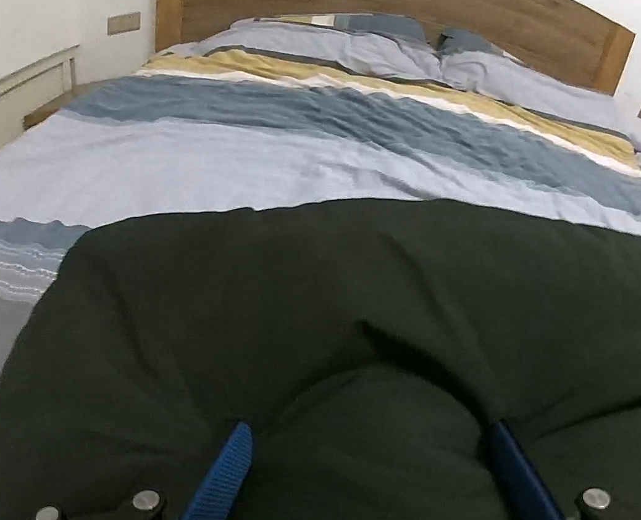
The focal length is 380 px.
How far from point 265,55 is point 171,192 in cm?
75.2

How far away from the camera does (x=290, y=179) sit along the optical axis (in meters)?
0.489

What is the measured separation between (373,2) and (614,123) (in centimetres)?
94.5

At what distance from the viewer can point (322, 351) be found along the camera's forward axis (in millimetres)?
121

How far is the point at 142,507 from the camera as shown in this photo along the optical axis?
64mm

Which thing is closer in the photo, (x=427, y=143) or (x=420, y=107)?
(x=427, y=143)

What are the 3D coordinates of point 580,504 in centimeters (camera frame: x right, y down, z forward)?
(5.6, 5.2, 5.5)

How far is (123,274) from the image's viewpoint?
6.02 inches

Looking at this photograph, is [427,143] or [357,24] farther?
[357,24]

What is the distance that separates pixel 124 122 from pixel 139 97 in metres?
0.161

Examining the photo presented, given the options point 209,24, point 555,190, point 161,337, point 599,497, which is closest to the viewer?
point 599,497

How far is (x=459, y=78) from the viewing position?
3.293ft

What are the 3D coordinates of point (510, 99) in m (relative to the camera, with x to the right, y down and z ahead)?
(0.546, -0.512, 0.977)

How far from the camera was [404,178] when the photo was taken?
0.518 meters

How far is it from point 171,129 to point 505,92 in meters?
0.930

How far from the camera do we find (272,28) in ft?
3.511

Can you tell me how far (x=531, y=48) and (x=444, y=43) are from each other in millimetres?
366

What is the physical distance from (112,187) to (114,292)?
0.375m

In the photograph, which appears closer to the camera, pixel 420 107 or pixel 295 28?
pixel 420 107

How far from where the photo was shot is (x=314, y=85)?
0.861 metres

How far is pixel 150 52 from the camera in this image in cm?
131.9

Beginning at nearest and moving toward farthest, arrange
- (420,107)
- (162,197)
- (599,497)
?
(599,497) < (162,197) < (420,107)

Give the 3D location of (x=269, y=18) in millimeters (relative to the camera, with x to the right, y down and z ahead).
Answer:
(-208, -865, 1152)
